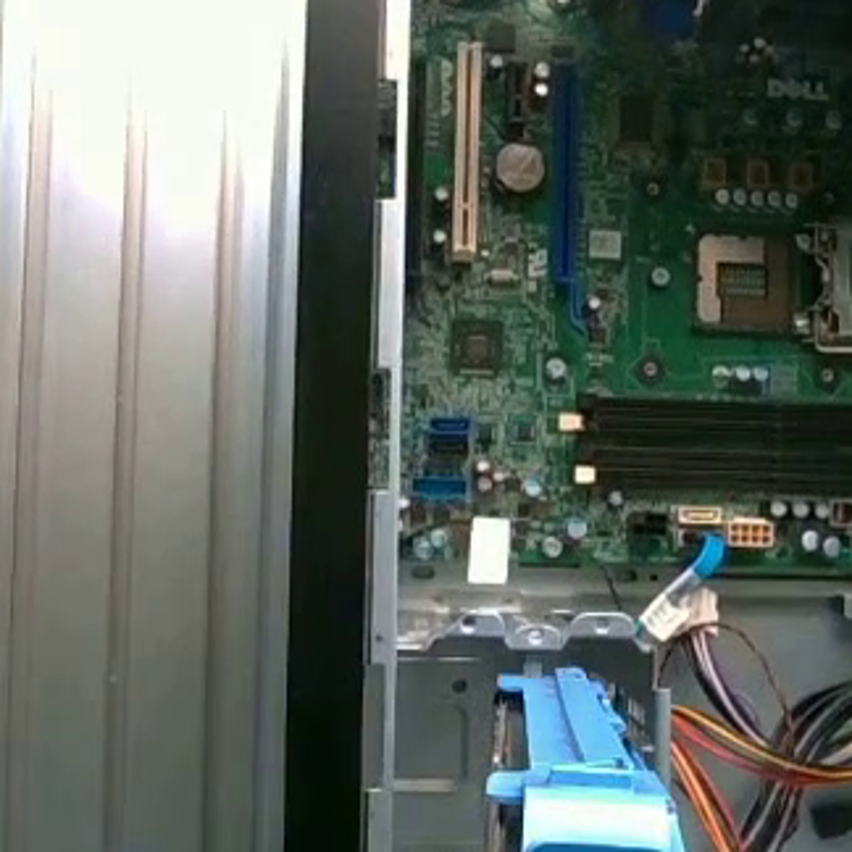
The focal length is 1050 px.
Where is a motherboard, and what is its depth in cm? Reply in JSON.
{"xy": [698, 280], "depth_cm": 42.7}
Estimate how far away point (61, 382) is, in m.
0.428
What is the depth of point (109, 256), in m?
0.430
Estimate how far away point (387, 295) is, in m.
0.270
